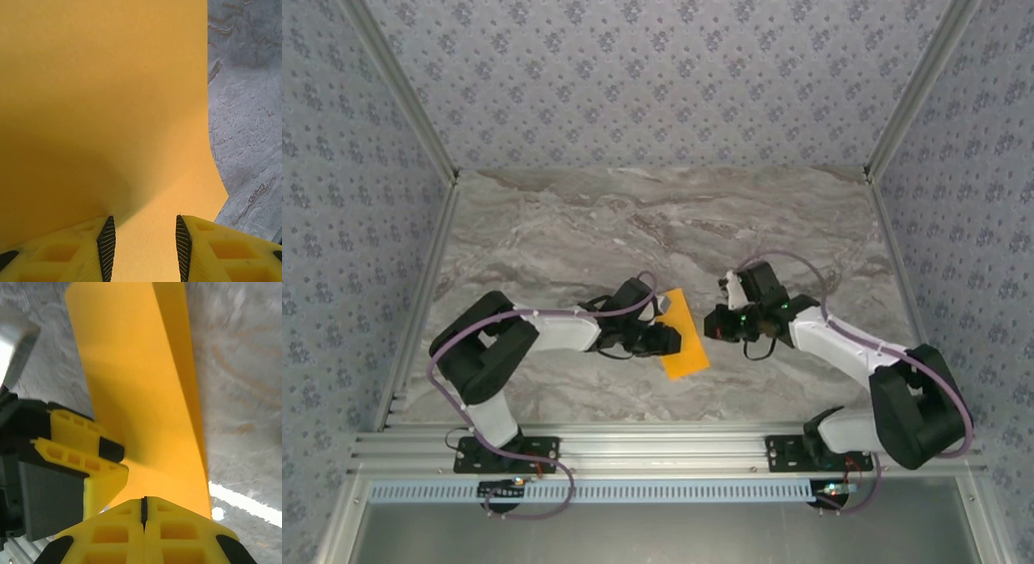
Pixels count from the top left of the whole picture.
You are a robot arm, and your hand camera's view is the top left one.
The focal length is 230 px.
Tell me whether the paper at <80, 106> is left or right of the end effector. Format: JSON
=> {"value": "left"}
In the wrist camera image, does the gripper need to move up or down to point straight at the paper at <80, 106>? Format: JSON
=> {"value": "up"}
